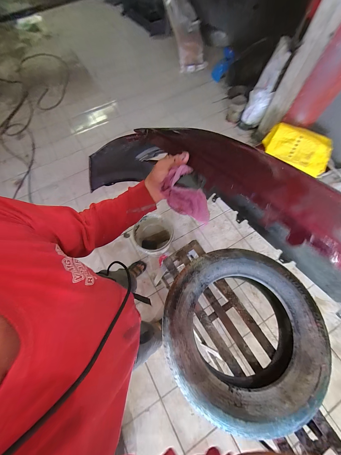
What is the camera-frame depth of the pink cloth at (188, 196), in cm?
40.3
